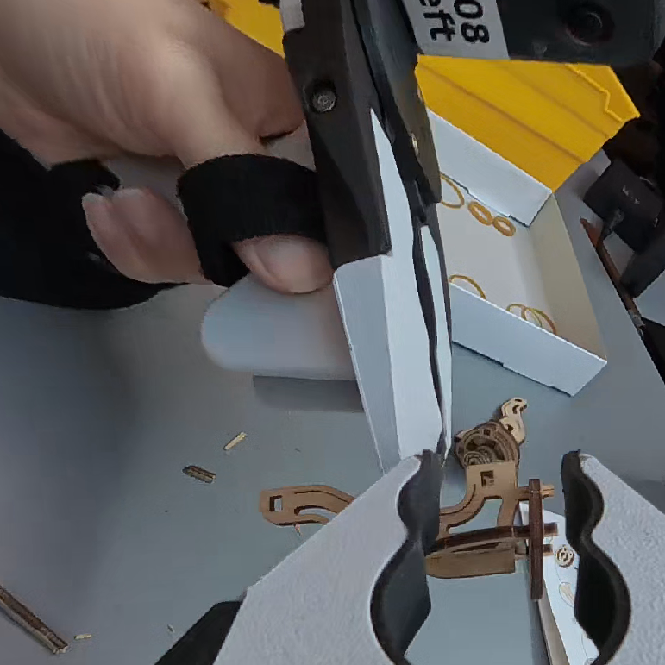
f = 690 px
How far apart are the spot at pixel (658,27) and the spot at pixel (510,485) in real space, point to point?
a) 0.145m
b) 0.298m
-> a)
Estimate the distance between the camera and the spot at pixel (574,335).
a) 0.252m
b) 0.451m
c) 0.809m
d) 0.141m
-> b)
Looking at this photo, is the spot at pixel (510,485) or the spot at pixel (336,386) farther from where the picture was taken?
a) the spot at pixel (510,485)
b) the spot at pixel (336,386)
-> b)
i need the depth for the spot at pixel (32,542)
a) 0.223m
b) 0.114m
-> a)
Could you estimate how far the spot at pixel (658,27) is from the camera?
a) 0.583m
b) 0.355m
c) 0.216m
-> c)
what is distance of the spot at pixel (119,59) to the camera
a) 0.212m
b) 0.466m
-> a)
